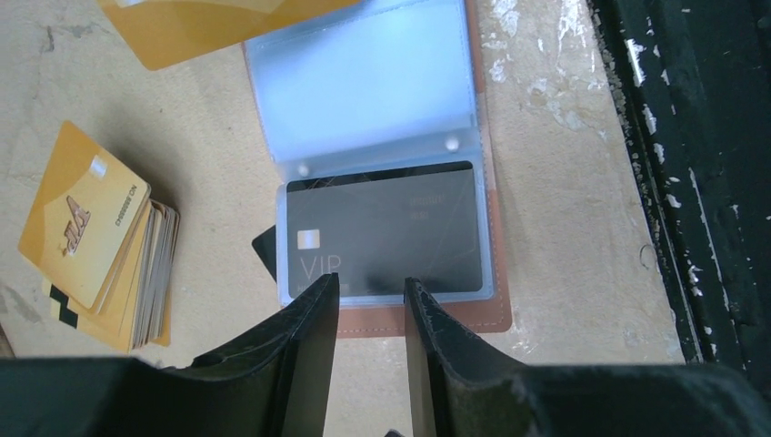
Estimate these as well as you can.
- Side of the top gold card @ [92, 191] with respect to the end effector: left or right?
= left
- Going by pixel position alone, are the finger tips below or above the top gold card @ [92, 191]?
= below
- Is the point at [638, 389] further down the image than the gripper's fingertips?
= yes
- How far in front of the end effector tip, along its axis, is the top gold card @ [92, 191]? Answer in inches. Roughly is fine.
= 2
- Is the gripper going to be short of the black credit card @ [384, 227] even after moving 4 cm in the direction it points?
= no
